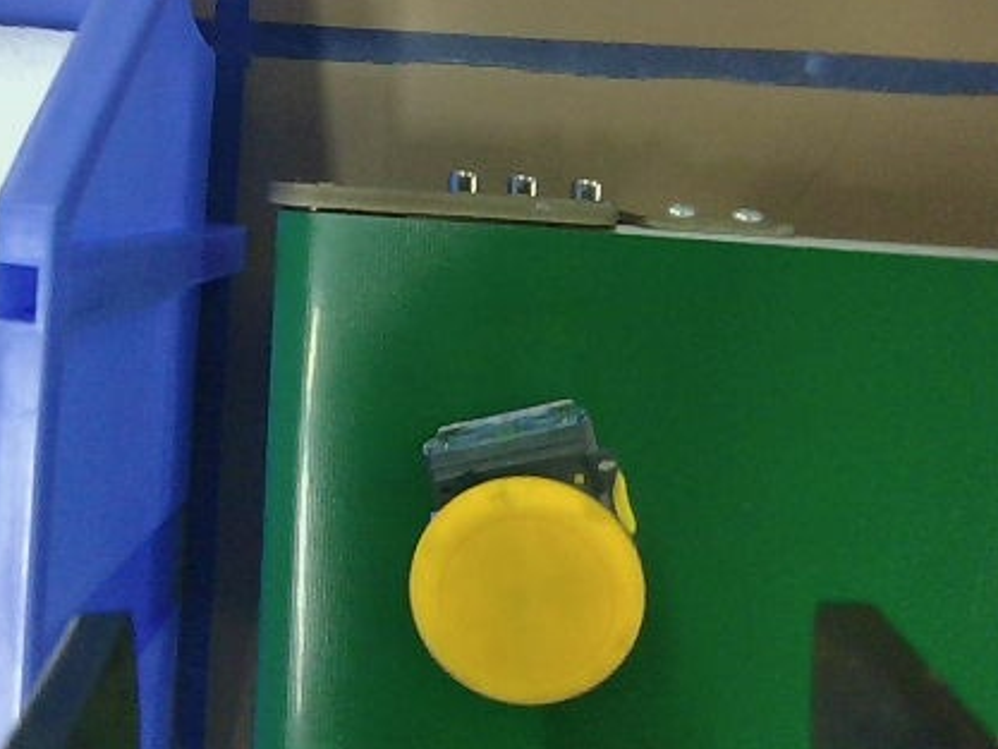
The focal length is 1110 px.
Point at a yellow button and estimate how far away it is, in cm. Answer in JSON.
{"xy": [525, 568], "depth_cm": 22.2}
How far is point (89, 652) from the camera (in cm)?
13.3
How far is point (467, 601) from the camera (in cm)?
22.4
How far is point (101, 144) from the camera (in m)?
0.21
